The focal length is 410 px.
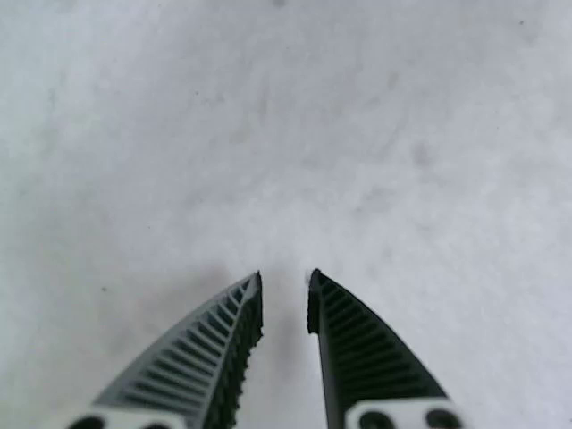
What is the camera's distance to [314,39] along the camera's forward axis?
0.146m

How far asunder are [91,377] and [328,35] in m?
0.149

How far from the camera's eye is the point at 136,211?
5.89 inches

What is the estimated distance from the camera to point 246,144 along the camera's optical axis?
14.6 centimetres

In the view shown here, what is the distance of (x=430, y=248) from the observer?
13.5cm

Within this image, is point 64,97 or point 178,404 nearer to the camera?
point 178,404

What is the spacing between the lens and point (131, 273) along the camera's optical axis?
14.8 centimetres

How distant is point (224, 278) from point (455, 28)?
117 mm

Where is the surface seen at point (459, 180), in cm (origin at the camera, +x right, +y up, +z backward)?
(6.0, 1.0, -13.5)

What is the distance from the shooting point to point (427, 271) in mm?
134

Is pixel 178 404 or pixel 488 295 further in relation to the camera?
pixel 488 295

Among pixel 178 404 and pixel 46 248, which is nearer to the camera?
pixel 178 404

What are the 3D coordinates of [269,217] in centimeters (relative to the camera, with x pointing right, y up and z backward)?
(-0.3, -0.3, -14.3)

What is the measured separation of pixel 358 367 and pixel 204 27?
0.128 metres

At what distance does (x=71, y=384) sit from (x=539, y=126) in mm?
185

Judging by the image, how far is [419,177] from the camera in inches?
5.40

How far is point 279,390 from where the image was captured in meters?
0.136

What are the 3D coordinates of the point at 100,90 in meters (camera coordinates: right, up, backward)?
(-0.068, 0.046, -0.157)

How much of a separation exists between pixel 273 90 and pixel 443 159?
0.063 m

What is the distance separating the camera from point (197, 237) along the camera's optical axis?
145 millimetres

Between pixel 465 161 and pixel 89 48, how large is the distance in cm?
14.5
